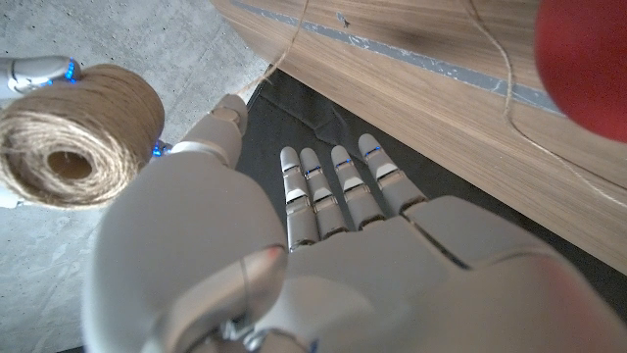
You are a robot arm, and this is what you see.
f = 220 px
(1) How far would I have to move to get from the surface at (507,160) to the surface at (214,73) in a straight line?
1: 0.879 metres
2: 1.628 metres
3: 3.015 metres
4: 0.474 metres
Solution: 1
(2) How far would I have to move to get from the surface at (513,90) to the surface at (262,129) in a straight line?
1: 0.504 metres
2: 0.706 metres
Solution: 2
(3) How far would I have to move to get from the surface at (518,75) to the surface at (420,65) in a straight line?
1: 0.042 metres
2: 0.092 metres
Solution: 2
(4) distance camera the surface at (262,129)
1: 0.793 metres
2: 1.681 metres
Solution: 1
